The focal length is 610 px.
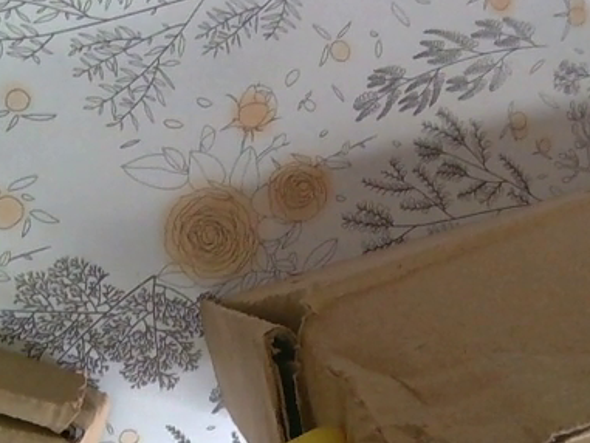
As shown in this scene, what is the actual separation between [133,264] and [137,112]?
0.061m

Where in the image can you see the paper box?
[569,276]

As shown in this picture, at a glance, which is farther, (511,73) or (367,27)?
(511,73)

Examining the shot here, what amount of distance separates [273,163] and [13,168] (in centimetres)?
10.1

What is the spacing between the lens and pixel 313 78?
0.267m

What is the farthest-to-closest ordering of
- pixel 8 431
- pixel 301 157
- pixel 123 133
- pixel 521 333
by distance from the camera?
1. pixel 301 157
2. pixel 123 133
3. pixel 8 431
4. pixel 521 333

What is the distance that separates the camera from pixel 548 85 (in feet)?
0.990

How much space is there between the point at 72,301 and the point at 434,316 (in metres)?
0.187

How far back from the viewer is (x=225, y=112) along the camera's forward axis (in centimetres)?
25.7

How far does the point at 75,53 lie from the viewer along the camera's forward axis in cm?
24.0

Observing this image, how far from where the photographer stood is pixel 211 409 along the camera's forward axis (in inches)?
10.24

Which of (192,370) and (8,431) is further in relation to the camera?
(192,370)

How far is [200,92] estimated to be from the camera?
0.833 ft

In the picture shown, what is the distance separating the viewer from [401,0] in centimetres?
27.7

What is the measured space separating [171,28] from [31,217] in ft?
0.303

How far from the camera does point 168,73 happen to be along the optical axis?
250mm

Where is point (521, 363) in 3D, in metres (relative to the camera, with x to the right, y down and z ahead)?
(0.031, 0.019, 0.080)

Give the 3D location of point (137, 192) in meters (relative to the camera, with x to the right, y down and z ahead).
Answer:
(-0.063, -0.011, 0.249)
